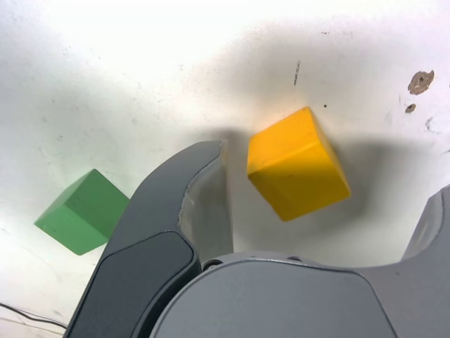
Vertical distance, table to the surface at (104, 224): 3.3cm.
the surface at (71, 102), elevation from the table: 0.0cm.
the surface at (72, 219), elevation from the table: 4.1cm.
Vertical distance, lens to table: 15.4cm.
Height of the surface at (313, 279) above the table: 12.0cm.
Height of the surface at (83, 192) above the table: 2.4cm.
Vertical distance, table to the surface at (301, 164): 3.8cm.
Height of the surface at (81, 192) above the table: 2.5cm.
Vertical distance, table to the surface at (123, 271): 11.7cm.
